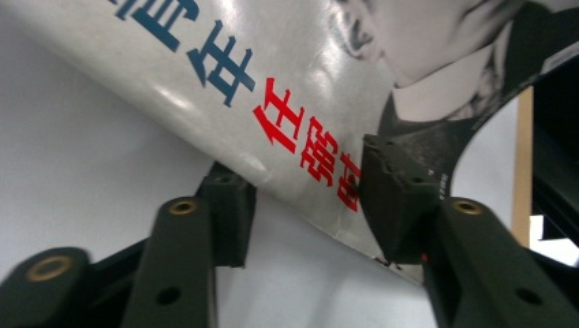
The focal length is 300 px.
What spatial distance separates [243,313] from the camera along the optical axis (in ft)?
0.351

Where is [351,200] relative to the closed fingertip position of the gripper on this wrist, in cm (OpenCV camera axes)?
(1.4, 1.2, 0.2)

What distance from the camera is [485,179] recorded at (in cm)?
20.7

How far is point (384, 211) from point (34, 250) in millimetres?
104

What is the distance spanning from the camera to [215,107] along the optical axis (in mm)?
76

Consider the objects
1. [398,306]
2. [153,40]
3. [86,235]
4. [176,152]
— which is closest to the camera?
[153,40]

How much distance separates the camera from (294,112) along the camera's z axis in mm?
95

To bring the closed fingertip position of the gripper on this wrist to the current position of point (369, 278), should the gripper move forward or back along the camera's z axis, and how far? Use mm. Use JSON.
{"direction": "forward", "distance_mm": 25}

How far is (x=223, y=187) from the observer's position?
73 millimetres

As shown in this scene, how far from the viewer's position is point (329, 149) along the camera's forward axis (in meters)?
0.106

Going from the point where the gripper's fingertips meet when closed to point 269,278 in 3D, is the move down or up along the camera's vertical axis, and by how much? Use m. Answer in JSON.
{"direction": "down", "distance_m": 0.043}

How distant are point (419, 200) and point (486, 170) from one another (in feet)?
0.585

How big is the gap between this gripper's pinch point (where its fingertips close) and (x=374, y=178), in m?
0.026

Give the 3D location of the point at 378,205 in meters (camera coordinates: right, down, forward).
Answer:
(0.027, 0.012, 0.088)

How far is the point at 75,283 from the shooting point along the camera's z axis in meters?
0.051

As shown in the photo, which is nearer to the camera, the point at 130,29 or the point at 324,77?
the point at 130,29

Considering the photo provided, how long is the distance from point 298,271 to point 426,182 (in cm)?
7.0

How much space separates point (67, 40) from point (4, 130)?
2.31 inches

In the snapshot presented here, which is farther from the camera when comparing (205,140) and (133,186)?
(133,186)

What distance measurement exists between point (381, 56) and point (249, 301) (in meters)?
0.114

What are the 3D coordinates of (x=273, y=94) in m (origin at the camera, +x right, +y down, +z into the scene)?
(-0.005, -0.021, 0.089)

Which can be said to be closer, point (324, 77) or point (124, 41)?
point (124, 41)

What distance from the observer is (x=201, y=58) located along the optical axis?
0.239 ft

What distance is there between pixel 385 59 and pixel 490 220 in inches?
3.48

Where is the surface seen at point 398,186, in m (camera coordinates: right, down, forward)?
(0.028, 0.006, 0.075)

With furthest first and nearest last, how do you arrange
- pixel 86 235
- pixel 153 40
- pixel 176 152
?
pixel 176 152
pixel 86 235
pixel 153 40

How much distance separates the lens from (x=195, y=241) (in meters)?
0.060
